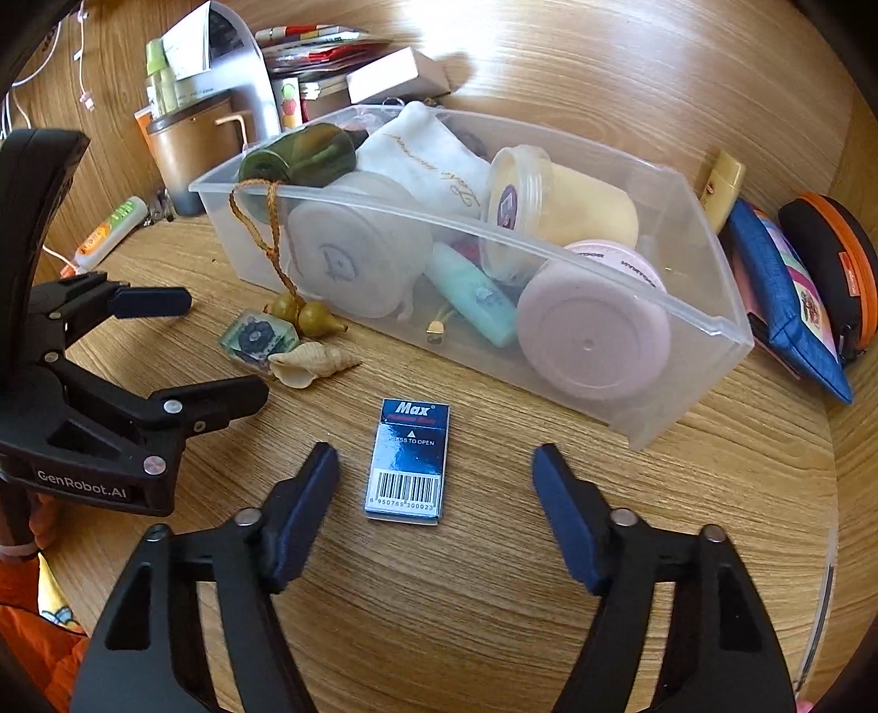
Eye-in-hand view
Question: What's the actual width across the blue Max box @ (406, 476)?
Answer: 0.027 m.

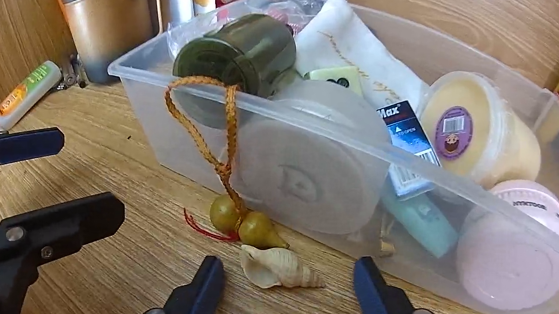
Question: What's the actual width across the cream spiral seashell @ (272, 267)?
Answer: 0.016 m.

